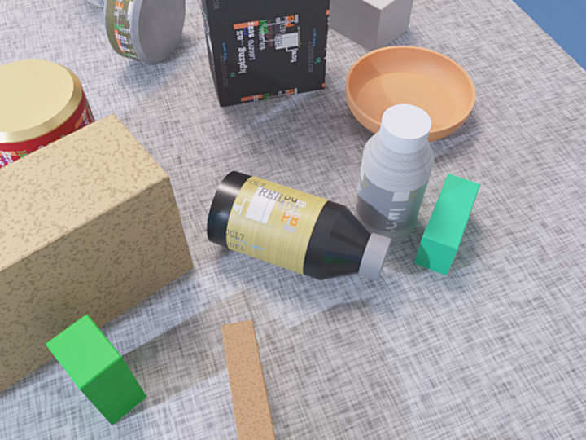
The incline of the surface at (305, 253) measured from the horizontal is 60°.
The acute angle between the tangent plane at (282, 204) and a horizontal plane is 3°.
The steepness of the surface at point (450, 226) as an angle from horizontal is 0°.
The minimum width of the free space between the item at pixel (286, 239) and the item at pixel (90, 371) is 95 mm.
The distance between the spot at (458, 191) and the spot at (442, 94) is 136 mm.
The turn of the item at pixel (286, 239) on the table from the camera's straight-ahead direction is 68°.
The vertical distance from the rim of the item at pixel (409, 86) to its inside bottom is 21 mm.
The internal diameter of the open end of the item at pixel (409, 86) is 104 mm.
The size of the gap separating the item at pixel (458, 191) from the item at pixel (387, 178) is 9 mm.
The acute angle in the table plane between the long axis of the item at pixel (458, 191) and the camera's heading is 25°.
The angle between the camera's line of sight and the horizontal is 54°.
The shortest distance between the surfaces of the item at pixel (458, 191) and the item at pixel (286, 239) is 20 mm.
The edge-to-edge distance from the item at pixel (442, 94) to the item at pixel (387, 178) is 42 mm.
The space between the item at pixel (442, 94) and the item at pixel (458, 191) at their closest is 49 mm.
